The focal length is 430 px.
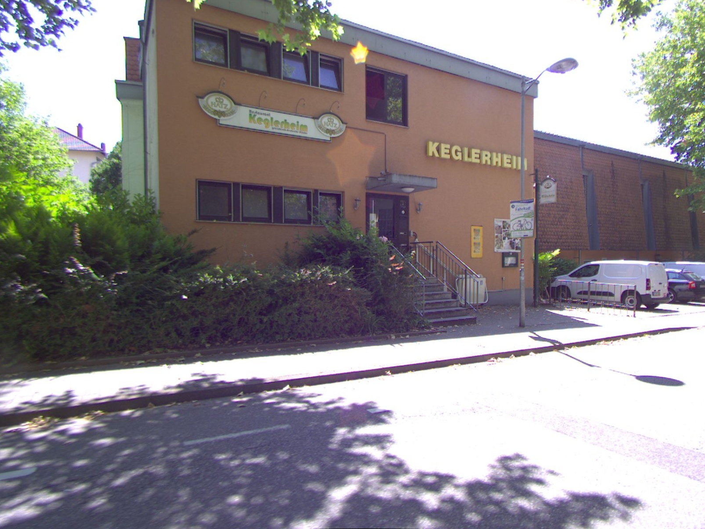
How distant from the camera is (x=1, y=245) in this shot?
6.01m

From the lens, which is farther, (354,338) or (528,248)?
(528,248)

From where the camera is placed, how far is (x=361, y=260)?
394 inches

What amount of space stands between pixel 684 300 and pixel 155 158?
70.6 ft

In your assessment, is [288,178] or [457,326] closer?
[457,326]

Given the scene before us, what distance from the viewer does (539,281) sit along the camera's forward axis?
1614cm

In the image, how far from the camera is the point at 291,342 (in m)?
7.45

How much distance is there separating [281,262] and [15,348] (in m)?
4.72

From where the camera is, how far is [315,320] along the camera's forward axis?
7.84m

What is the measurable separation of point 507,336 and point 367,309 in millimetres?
3020

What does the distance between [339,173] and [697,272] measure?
1891 centimetres

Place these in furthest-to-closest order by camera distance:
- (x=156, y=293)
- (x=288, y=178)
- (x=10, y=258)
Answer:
1. (x=288, y=178)
2. (x=156, y=293)
3. (x=10, y=258)

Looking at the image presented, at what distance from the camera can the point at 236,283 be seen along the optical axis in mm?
7116

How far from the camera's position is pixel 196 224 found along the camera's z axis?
32.6ft

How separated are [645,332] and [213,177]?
10865 mm

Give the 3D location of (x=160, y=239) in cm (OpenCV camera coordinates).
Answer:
(-356, -46, 823)

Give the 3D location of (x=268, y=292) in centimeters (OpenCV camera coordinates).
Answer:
(-151, 48, 782)

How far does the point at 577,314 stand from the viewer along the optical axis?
40.7ft

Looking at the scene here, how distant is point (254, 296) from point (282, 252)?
2186 mm

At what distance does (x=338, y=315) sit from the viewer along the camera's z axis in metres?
8.07

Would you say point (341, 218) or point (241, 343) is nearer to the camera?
point (241, 343)

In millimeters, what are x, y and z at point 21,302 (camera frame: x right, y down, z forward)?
(-4264, 475, 5756)

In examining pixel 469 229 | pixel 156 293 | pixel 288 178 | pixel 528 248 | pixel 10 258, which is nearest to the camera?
pixel 10 258
